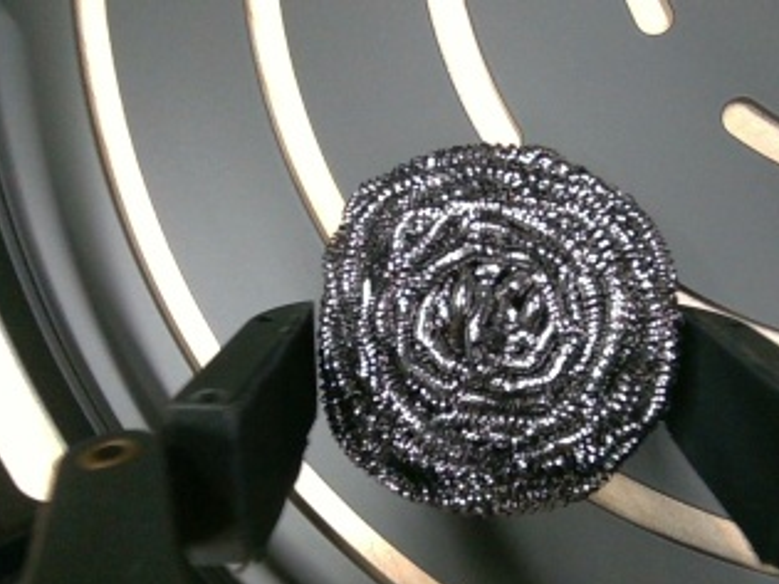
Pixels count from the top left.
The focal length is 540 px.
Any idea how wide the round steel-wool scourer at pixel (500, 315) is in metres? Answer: 0.048 m
